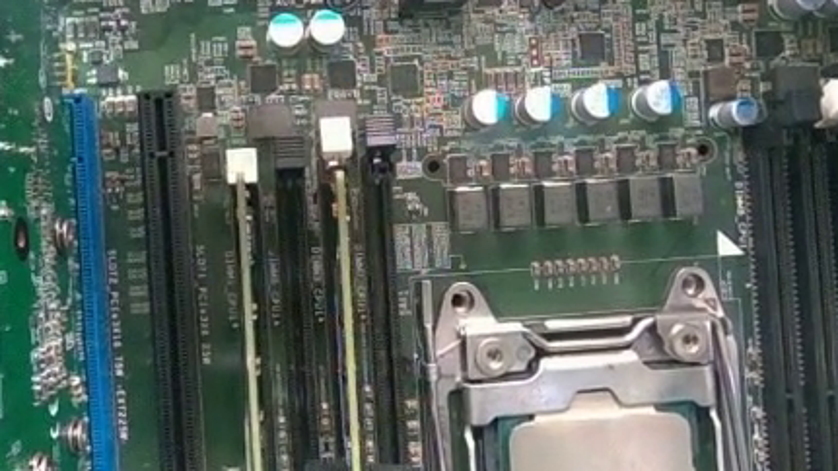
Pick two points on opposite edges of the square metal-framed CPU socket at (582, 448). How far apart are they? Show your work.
Actual size ≈ 7.3 cm
Edges: (441, 457), (745, 438)
Size in the image = √((745 − 441)² + (457 − 438)²) = 305 px
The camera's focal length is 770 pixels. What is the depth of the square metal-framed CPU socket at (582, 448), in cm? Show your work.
Depth = focal length × actual size / size in the image = 770 × 7.3 / 305 = 18.4 cm
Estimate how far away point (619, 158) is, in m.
0.18
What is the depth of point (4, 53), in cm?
13.2
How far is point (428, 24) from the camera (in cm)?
18.4
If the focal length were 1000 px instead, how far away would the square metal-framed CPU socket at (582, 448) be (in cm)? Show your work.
Depth = focal length × actual size / size in the image = 1000 × 7.3 / 305 = 23.9 cm
